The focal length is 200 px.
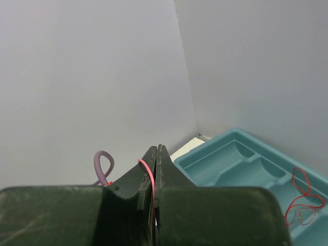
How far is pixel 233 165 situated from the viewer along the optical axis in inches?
25.72

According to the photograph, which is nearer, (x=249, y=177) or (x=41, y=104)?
(x=41, y=104)

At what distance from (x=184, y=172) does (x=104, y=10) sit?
54.4 centimetres

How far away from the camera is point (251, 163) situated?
0.68 meters

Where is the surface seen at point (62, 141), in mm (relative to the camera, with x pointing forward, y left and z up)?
(596, 303, -51)

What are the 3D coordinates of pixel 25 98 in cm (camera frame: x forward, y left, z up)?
(50.3, 35.0, 6.6)

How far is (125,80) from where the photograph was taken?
662 mm

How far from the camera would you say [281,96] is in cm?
58.1

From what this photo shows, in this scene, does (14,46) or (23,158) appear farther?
(23,158)

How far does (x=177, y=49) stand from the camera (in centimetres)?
75.1

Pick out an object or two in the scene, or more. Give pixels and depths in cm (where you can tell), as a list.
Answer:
- tray [241, 153]: 76.9 cm
- red cable [152, 179]

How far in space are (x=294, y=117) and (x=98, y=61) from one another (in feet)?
1.95

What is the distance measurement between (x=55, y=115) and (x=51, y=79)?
3.90 inches

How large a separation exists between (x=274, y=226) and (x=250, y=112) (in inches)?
28.61

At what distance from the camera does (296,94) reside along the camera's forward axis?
547mm

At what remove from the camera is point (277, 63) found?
0.54 metres

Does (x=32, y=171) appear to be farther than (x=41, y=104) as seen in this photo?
Yes

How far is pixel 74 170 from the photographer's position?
0.65 m
